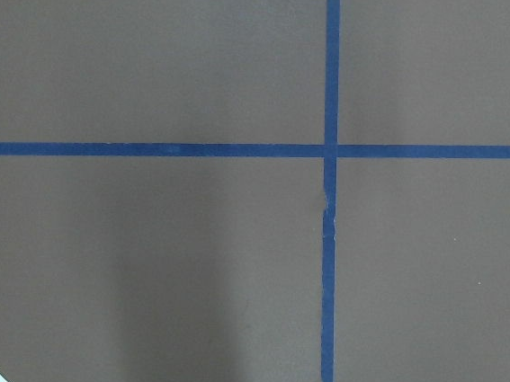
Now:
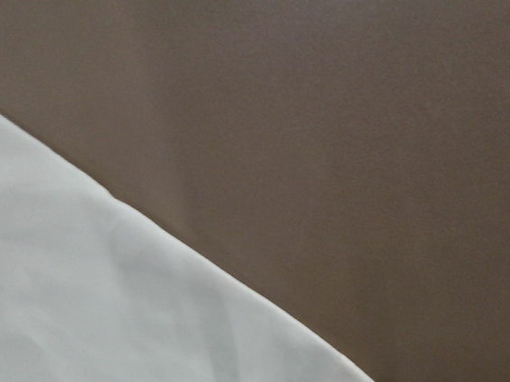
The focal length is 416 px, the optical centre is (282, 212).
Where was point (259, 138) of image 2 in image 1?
[4, 291]
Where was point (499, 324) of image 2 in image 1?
out of view
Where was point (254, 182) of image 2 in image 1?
out of view
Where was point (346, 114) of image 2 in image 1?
[46, 290]
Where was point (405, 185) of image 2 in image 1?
[66, 327]
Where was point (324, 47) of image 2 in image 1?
[42, 259]
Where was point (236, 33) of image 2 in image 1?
[3, 242]
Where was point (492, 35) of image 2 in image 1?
[113, 273]
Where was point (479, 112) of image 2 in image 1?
[103, 303]
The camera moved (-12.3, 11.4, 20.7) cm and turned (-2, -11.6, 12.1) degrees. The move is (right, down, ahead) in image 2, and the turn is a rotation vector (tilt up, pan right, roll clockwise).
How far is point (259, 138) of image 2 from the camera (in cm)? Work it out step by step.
Same point in image 1: (4, 291)
Lens distortion: small
With the camera's turn undone = (4, 291) rotated by (2, 11.6, -12.1) degrees = (132, 311)
Disparity in y = 311 - 138 = 173 px
Pixels from centre = 311 - 212 = 99 px
Depth = (focal length * move down - pixels from centre * move ahead) / disparity = (416 * 11.4 - 99 * 20.7) / 173 = (4742.4 - 2049.3) / 173 = 2693.1 / 173 = 15.6 cm
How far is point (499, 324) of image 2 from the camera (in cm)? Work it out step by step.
Same point in image 1: out of view, so can't triangulate
Depth by eye ≈ 14.7 cm
